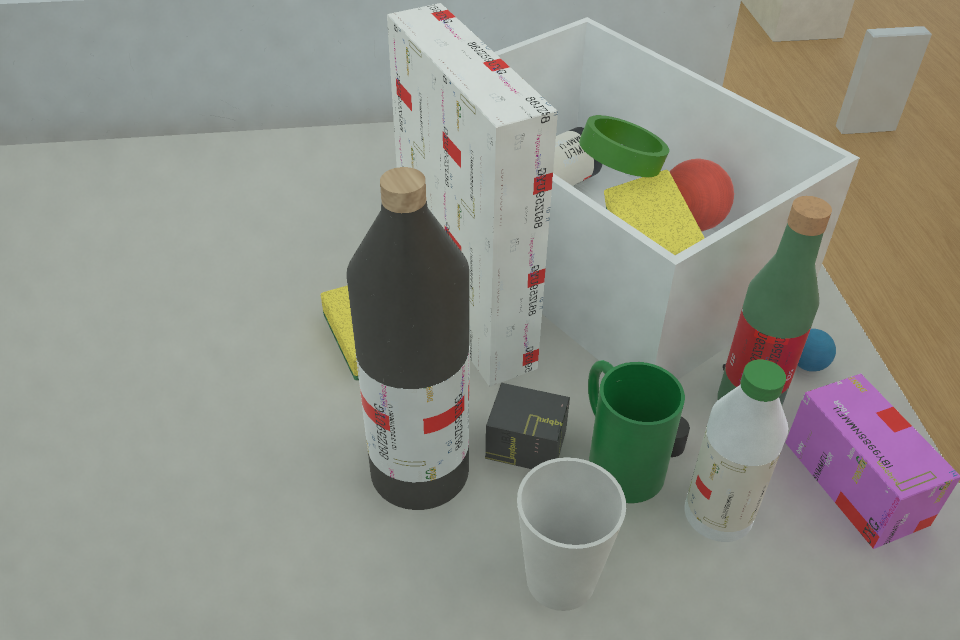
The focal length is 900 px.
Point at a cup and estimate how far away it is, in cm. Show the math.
Pixel: (570, 518)
Edges: (566, 458), (583, 603)
Size in the image = √((583 − 566)² + (603 − 458)²) = 146 px
Physical size ≈ 11.6 cm
Depth = focal length × physical size / size in the image = 900 × 11.6 / 146 = 71.5 cm
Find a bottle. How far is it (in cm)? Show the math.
Pixel: (738, 455)
Edges: (703, 437), (776, 462)
Size in the image = √((776 − 703)² + (462 − 437)²) = 77 px
Physical size ≈ 5.6 cm
Depth = focal length × physical size / size in the image = 900 × 5.6 / 77 = 65.5 cm
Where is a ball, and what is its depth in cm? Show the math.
Pixel: (817, 351)
Edges: (812, 371), (826, 333)
Size in the image = √((826 − 812)² + (371 − 333)²) = 40 px
Physical size ≈ 4.0 cm
Depth = focal length × physical size / size in the image = 900 × 4.0 / 40 = 90.0 cm
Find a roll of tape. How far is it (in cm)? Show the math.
Pixel: (620, 153)
Edges: (584, 128), (662, 163)
Size in the image = √((662 − 584)² + (163 − 128)²) = 85 px
Physical size ≈ 8.6 cm
Depth = focal length × physical size / size in the image = 900 × 8.6 / 85 = 91.1 cm
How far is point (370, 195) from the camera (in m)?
1.105
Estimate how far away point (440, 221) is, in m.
0.857
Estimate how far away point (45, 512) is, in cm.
77.1
